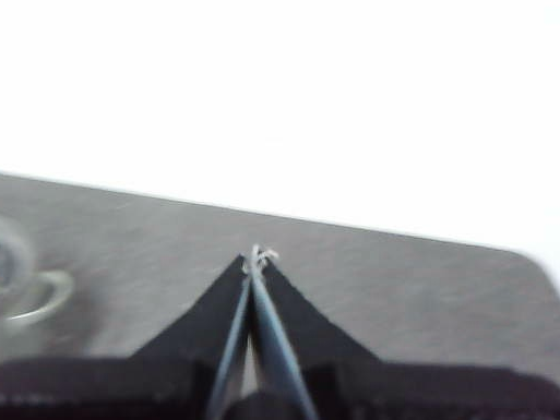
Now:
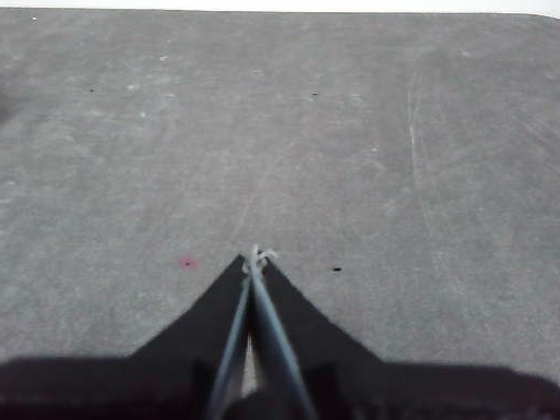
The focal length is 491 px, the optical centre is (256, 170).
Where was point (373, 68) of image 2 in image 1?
[381, 303]
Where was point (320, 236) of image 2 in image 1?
out of view
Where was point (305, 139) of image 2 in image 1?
hidden
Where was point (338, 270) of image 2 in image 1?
out of view
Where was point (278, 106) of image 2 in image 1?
hidden
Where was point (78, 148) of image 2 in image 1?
hidden
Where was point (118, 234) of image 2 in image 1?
out of view
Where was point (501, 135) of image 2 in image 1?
hidden
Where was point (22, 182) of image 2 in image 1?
hidden
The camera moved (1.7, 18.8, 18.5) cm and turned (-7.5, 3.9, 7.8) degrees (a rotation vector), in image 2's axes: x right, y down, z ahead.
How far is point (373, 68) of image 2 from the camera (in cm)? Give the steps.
In image 1: (381, 303)
Lens distortion: small
Corrected for the turn = (381, 303) rotated by (7.5, -3.9, -7.8) degrees = (355, 220)
Shift in y = 220 - 68 = 152 px
Pixels from centre = 220 - 170 = 50 px
Depth = (focal length · move down - pixels from centre · move ahead) / shift = (491 · 18.8 - 50 · 18.5) / 152 = (9230.8 - 925) / 152 = 8305.8 / 152 = 54.6 cm
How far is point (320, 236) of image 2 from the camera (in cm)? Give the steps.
In image 1: out of view, so can't triangulate
Depth ≈ 31.7 cm
